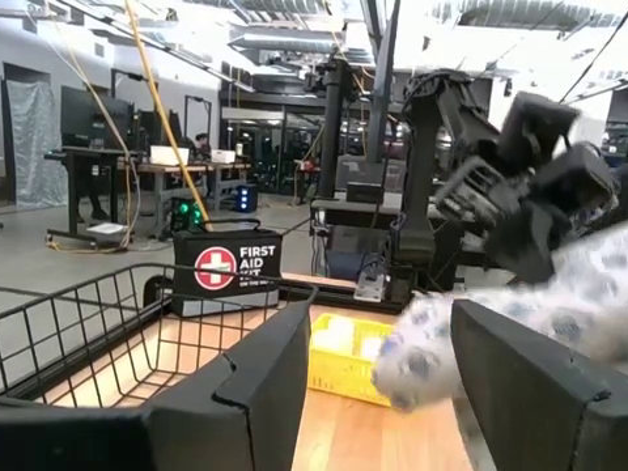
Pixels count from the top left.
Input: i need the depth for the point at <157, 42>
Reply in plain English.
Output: Maybe 4.77 meters.
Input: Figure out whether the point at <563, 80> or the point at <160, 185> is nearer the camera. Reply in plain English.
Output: Should be the point at <160, 185>.
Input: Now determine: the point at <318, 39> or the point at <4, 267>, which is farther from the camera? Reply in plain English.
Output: The point at <318, 39>, by depth.
